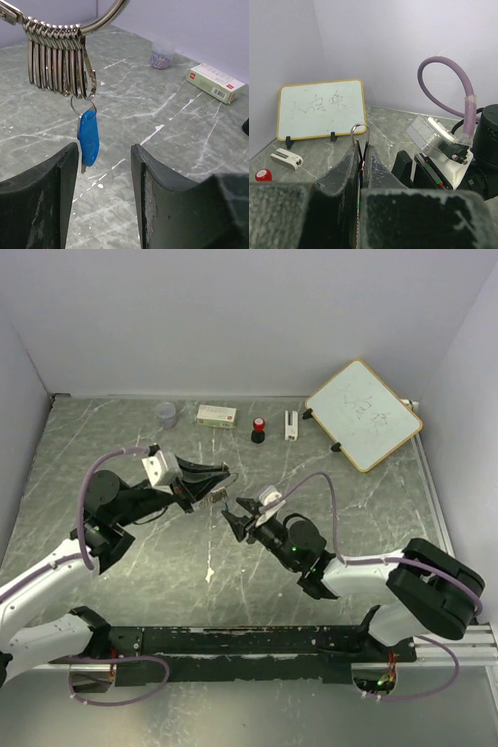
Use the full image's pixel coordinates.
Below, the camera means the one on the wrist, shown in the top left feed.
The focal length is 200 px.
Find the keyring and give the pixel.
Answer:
(103, 21)

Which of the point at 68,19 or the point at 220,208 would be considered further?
the point at 68,19

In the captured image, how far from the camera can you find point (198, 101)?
463mm

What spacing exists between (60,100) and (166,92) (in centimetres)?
24.0

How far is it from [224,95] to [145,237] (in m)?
0.424

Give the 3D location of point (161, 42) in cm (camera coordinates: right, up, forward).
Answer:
(9.6, 21.4, 53.4)

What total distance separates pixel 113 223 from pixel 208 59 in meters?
0.519

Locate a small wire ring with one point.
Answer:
(82, 106)

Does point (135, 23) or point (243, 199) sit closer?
point (243, 199)

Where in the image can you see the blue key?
(88, 137)

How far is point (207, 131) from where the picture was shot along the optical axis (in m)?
0.402

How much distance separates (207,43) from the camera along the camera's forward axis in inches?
22.53

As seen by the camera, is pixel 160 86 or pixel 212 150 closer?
pixel 212 150

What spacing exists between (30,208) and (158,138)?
0.330 metres

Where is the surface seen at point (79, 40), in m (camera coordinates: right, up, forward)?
(-0.022, 0.041, 0.098)

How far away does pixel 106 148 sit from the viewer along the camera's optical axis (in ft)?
1.163

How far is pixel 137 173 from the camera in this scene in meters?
0.114

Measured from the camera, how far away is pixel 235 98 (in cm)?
48.2

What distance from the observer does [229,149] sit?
376mm

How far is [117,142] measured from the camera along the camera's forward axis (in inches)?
14.42
